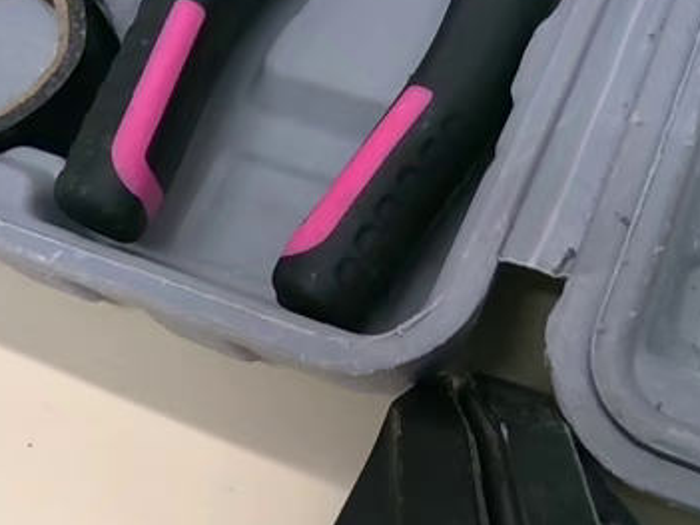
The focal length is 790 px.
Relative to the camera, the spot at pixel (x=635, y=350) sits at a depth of 77 mm.
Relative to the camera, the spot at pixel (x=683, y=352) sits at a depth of 84 mm.
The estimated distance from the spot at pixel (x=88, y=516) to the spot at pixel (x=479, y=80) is 79 mm.
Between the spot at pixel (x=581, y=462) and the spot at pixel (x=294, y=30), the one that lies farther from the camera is the spot at pixel (x=294, y=30).
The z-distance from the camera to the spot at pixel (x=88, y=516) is 108 mm.
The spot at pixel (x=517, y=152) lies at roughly 88 mm from the camera.
